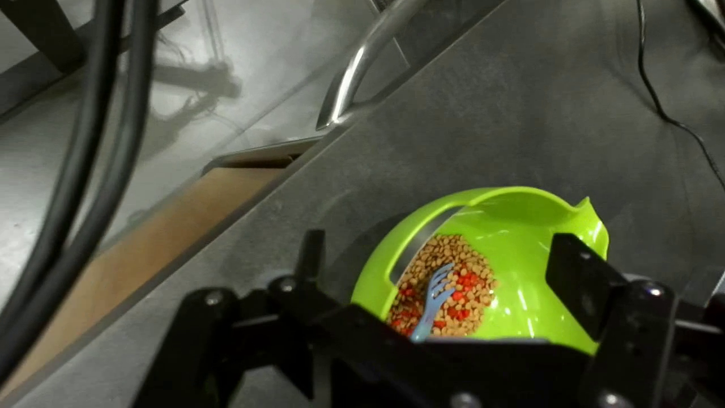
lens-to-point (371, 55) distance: 14.8 inches
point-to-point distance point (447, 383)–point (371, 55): 13.6 inches
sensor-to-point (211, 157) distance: 41.0 inches
